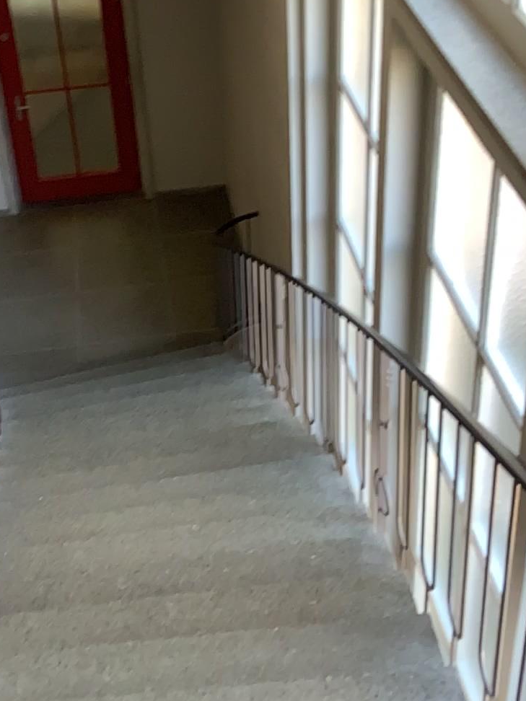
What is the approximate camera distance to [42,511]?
492cm

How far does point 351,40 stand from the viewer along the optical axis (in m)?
4.85

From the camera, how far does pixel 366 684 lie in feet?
10.9

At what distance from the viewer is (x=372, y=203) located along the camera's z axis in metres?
4.83

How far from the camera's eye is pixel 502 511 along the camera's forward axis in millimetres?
3245

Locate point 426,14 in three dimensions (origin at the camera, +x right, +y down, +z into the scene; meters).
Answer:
(0.55, -1.13, 3.79)

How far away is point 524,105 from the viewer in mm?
3113

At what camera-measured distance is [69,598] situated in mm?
4033

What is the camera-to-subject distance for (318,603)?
386 cm

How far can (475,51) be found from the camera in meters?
3.46

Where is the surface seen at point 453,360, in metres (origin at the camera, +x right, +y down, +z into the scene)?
(0.72, 0.03, 4.40)
